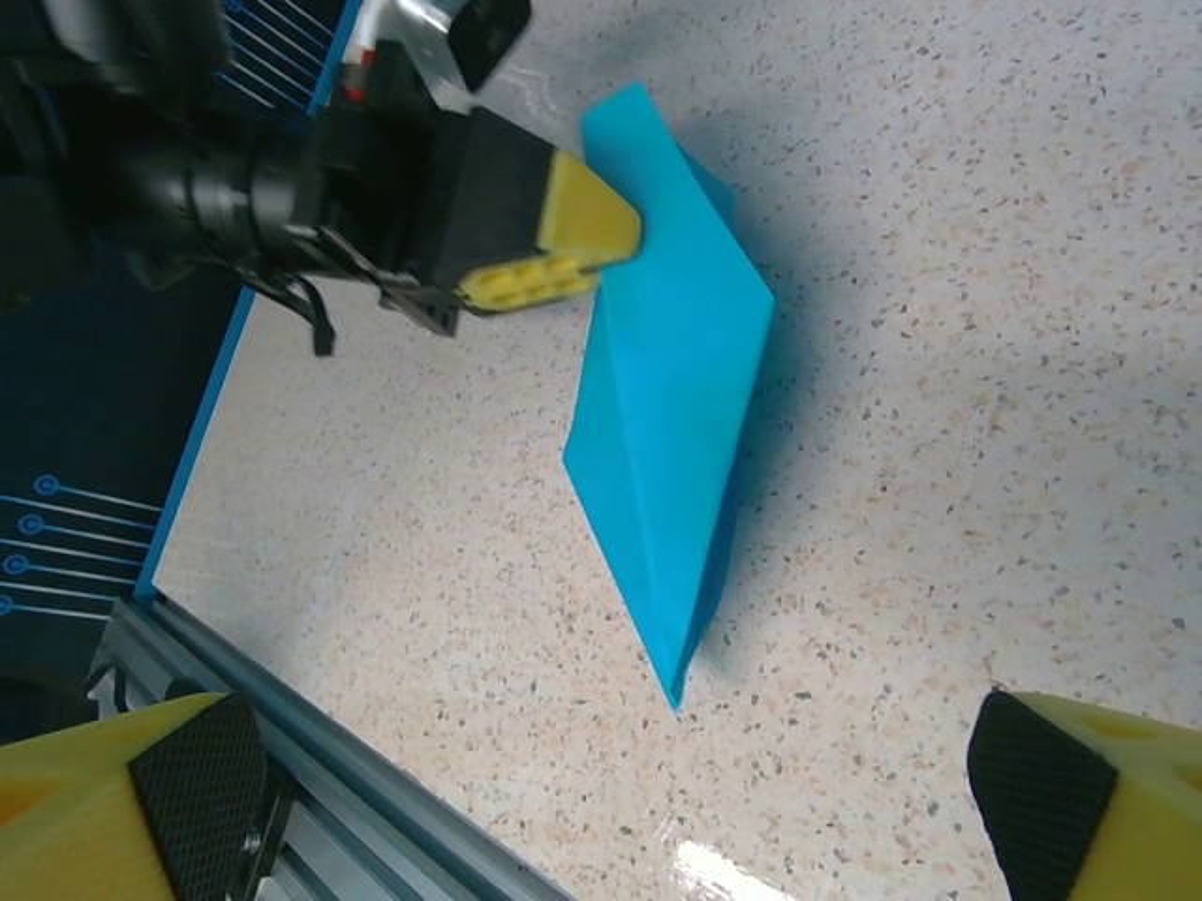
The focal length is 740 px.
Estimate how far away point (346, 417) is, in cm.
50.1
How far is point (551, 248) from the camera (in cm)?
23.5
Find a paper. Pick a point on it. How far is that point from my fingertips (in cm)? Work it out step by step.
Where the fingertips would meet: pixel (614, 731), depth ~ 9.3 cm
Paper: pixel (682, 314), depth ~ 24.7 cm
Ahead = object depth - fingertip depth = 24.7 - 9.3 = 15.4 cm
Right of the fingertips ~ 2.5 cm
Down from the fingertips ~ -8.3 cm
Distance = sqrt(ahead**2 + right**2 + down**2) = sqrt(15.4**2 + 2.5**2 + (-8.3)**2) = 17.7 cm
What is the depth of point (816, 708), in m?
0.23
